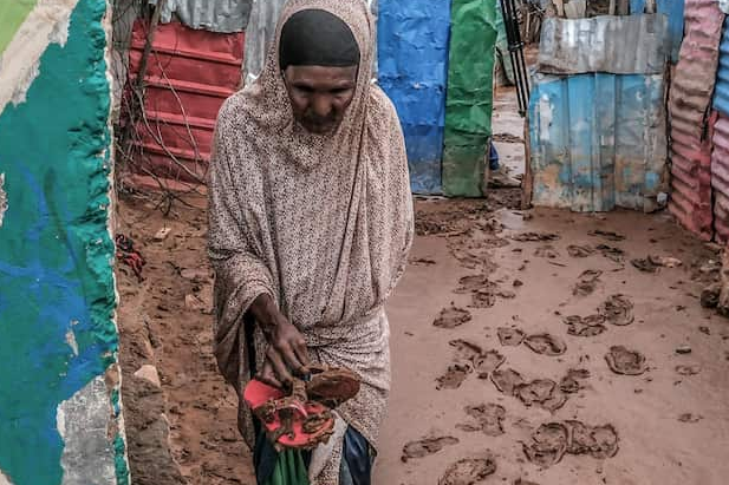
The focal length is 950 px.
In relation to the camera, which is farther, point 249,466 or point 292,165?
point 249,466

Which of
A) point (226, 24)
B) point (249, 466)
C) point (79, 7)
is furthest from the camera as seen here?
point (226, 24)

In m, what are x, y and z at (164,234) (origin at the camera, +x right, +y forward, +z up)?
(-1.38, 6.56, 0.05)

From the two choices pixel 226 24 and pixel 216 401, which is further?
pixel 226 24

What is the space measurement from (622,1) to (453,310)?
140 inches

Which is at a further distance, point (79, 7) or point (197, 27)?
point (197, 27)

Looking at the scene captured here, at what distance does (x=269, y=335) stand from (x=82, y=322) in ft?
1.71

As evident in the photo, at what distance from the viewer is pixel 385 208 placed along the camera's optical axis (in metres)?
2.28

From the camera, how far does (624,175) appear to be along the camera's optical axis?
7.44 metres

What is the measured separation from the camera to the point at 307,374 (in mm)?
2131

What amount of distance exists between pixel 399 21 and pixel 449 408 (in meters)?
4.32

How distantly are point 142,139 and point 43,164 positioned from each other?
6210 mm

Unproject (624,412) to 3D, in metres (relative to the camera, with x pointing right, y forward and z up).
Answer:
(1.17, 4.24, -0.77)

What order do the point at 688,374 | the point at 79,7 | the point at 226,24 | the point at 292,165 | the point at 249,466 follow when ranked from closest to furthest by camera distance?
1. the point at 79,7
2. the point at 292,165
3. the point at 249,466
4. the point at 688,374
5. the point at 226,24

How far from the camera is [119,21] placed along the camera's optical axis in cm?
769

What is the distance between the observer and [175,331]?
495cm

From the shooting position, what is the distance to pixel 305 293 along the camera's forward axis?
7.41ft

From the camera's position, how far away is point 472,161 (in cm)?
812

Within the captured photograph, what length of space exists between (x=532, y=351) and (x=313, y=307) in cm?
286

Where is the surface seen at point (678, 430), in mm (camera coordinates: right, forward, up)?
(1361, 4077, -816)

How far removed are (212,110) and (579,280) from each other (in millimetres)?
3390

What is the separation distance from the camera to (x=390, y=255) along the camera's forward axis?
233cm

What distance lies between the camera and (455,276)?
6148 millimetres
